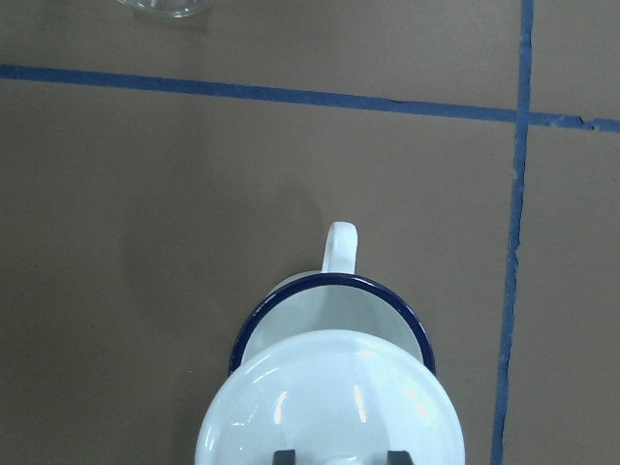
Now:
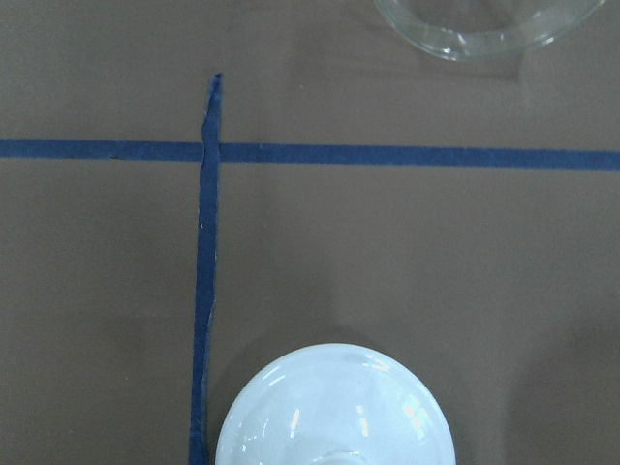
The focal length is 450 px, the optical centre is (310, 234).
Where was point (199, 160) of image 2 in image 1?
out of view
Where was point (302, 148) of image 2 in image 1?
[48, 72]
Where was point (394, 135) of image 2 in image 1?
[114, 66]
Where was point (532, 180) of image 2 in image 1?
[208, 104]
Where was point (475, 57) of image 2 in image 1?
[175, 14]
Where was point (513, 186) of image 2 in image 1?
[195, 107]
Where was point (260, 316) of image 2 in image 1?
[14, 185]
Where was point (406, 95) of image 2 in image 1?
[124, 38]
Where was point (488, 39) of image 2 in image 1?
[186, 1]
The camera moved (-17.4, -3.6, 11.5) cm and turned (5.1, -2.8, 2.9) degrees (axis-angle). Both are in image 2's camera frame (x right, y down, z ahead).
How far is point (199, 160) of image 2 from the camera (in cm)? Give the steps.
In image 1: out of view, so can't triangulate
Depth by eye ≈ 22.6 cm
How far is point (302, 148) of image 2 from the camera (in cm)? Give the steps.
In image 1: (48, 72)
Lens distortion: small
Corrected for the turn = (48, 72) rotated by (-5.1, 2.8, -2.9) degrees = (76, 132)
Parallax in x = 76 − 302 = -226 px
Pixels from centre = 76 − 310 = -234 px
Depth = (focal length × move right − pixels from centre × move ahead) ÷ parallax = (450 × (-17.4) − (-234) × 11.5) ÷ (-226) = (-7830 − (-2691)) ÷ (-226) = -5139 ÷ (-226) = 22.7 cm
